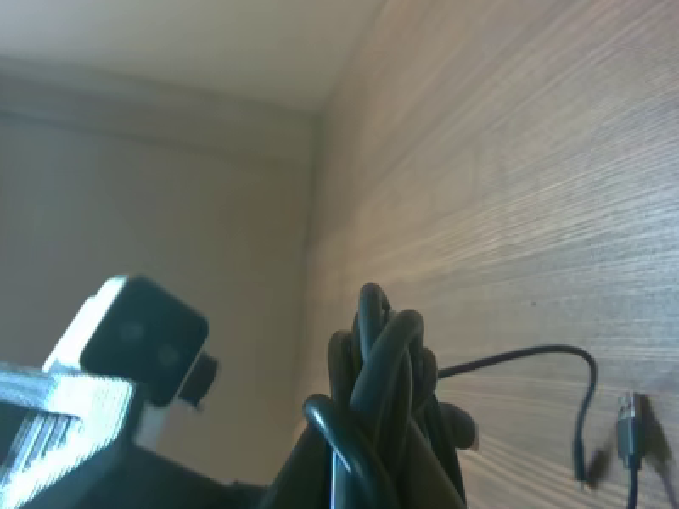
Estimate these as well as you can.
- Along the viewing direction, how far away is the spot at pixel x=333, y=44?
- 32.2in.
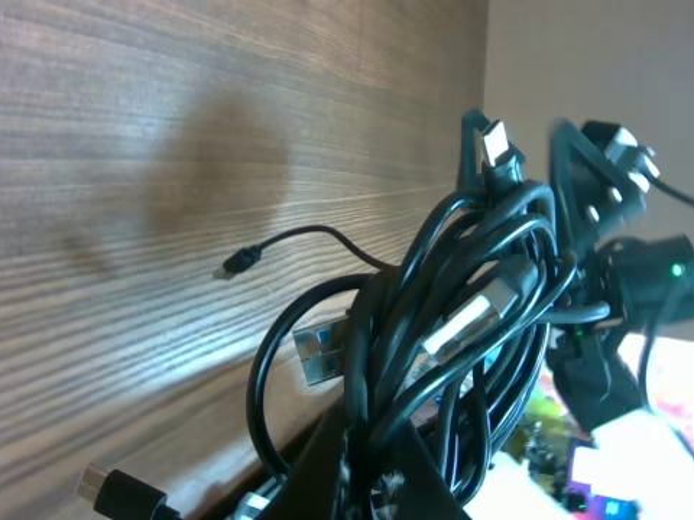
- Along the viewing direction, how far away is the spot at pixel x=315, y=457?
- 2.7in.
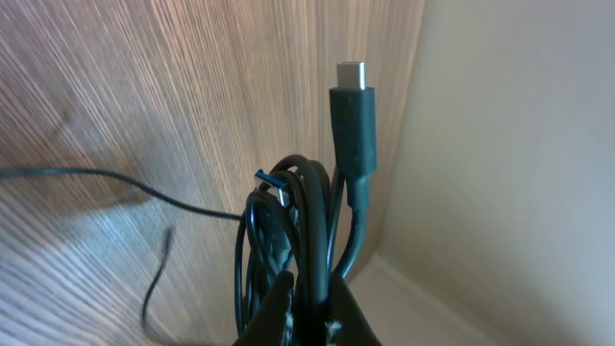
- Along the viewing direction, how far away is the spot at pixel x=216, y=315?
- 18.4in.
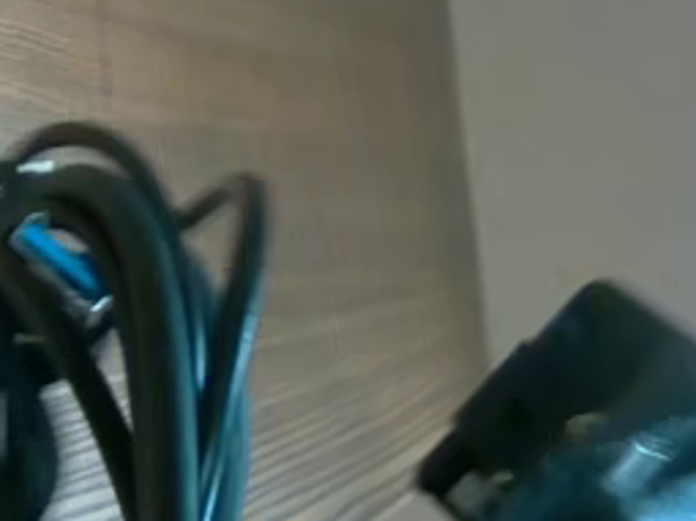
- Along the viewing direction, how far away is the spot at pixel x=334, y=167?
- 23.5in.
